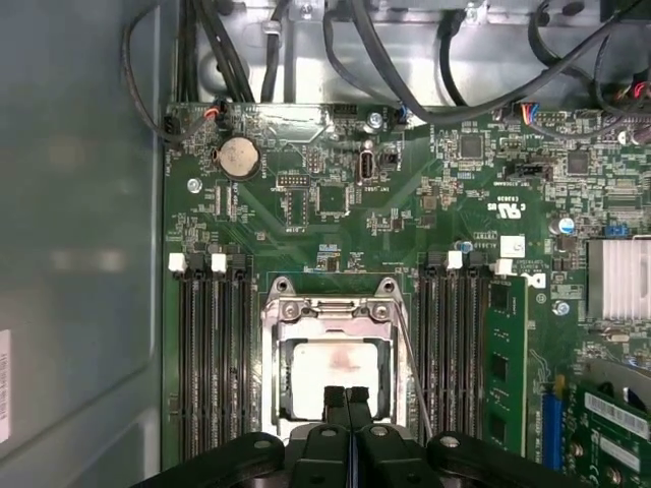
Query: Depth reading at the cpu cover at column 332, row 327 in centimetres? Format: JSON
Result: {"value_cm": 20.5}
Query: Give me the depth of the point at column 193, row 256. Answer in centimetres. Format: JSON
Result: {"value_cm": 19.4}
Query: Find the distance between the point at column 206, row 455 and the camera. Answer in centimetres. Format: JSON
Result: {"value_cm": 10.1}
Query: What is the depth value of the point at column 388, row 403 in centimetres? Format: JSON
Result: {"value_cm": 20.8}
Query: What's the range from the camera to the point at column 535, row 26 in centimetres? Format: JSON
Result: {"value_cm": 20.2}
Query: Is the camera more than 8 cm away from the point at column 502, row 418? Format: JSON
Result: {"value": true}
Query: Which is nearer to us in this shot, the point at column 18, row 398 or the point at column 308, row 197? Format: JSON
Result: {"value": "point at column 18, row 398"}
